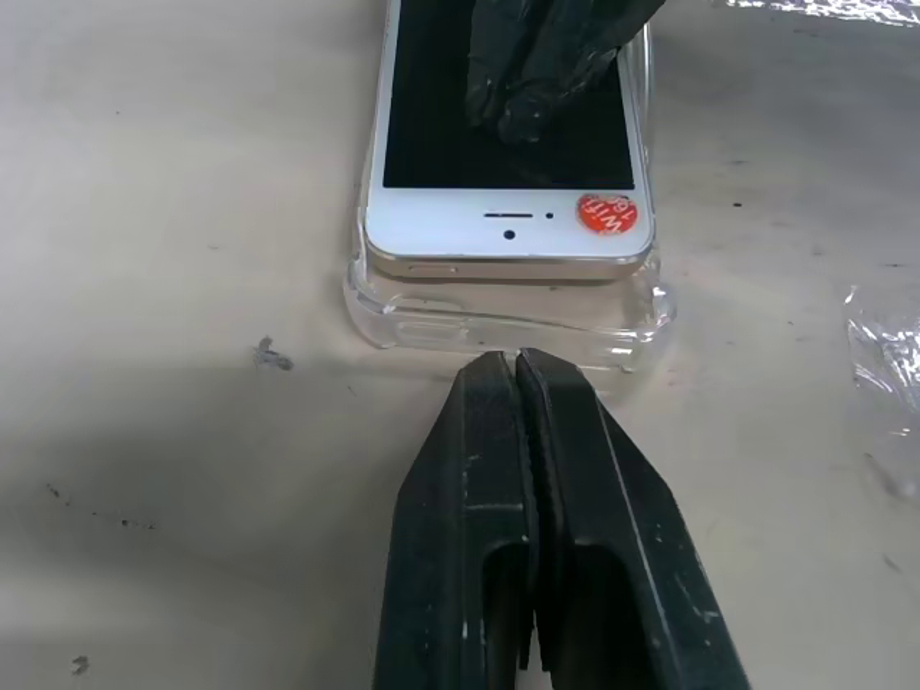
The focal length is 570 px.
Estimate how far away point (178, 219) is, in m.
0.120
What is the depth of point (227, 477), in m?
0.094
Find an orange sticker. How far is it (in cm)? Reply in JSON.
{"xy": [607, 212], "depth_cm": 11.0}
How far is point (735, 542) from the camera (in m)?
0.091
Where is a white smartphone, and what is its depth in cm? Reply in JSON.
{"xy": [505, 230], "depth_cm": 10.9}
